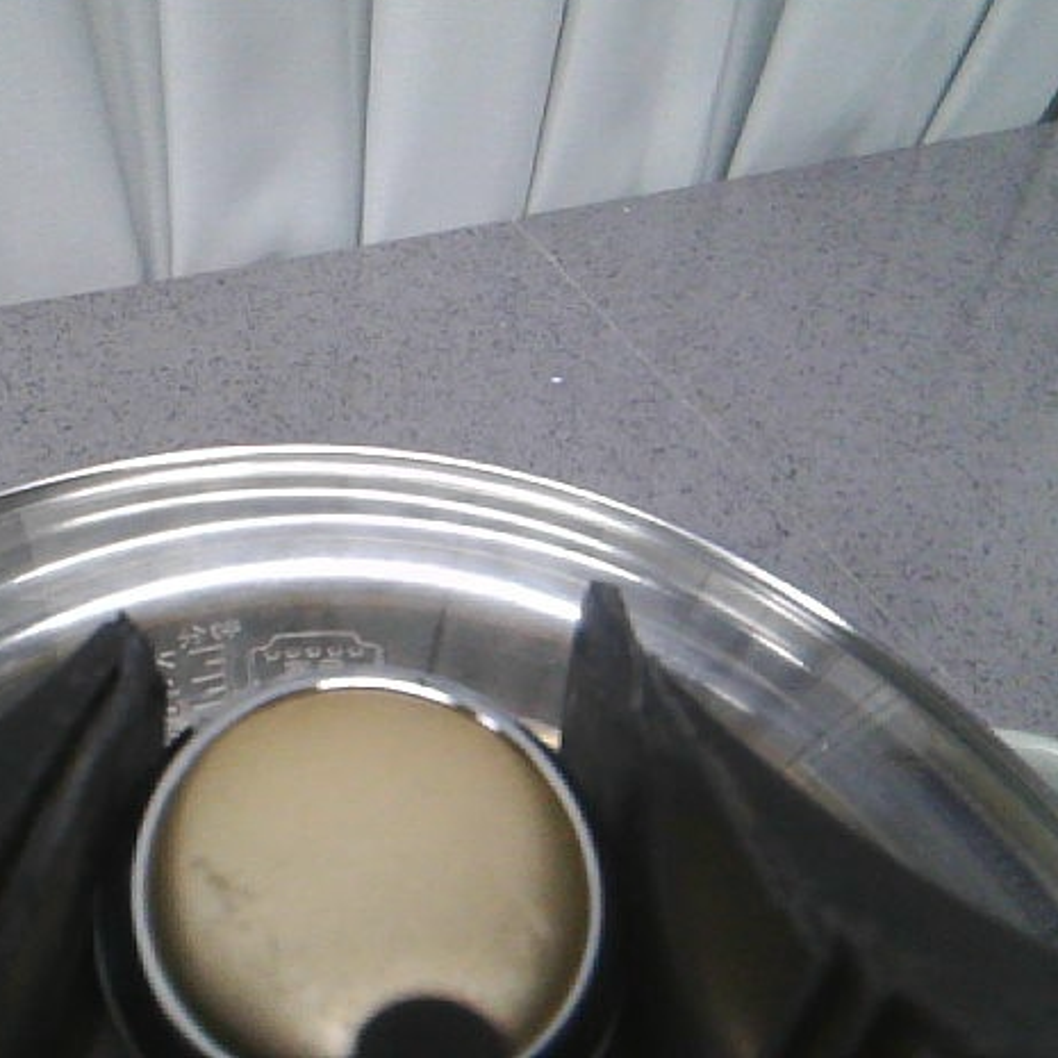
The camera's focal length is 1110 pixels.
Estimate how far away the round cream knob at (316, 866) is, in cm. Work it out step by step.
Physical span ≈ 3.9 cm
Edge pixels: (133, 866), (601, 866)
Span in pixels = 601 - 133 = 468 px
Distance = focal length * physical span / span in pixels = 1110 * 3.9 / 468 = 9.2 cm
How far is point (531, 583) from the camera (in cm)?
20.0
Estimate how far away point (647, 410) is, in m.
0.467
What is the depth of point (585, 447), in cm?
44.8
